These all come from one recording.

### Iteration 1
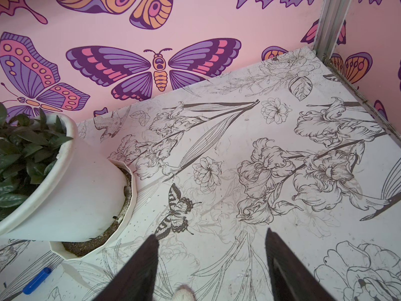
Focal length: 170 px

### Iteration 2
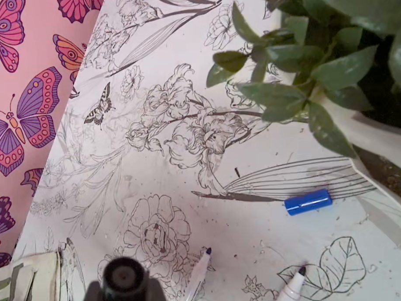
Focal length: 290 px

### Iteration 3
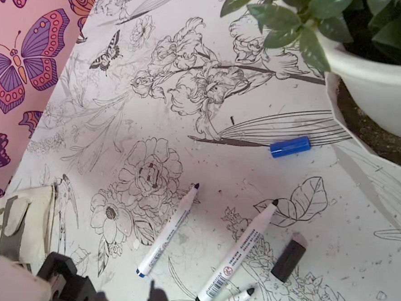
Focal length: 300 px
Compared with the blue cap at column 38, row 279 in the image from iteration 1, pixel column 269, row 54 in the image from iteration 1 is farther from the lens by 11.8cm.
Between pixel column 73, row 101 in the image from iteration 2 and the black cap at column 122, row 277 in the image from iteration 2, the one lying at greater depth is pixel column 73, row 101 in the image from iteration 2.
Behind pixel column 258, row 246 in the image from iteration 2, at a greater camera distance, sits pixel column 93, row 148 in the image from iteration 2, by 19.0cm.
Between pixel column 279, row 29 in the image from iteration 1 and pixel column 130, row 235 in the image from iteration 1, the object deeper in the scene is pixel column 279, row 29 in the image from iteration 1.
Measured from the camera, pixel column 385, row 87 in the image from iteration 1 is 28.2cm away.
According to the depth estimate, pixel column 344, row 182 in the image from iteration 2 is 28.9cm from the camera.
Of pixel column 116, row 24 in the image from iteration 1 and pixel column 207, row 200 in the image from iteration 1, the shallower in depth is pixel column 207, row 200 in the image from iteration 1.
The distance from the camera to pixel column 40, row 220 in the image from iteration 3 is 50.1cm.
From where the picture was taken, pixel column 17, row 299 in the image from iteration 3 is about 8.7cm away.
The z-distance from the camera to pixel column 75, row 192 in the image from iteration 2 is 49.8cm.
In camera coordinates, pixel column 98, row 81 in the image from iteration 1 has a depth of 42.2cm.
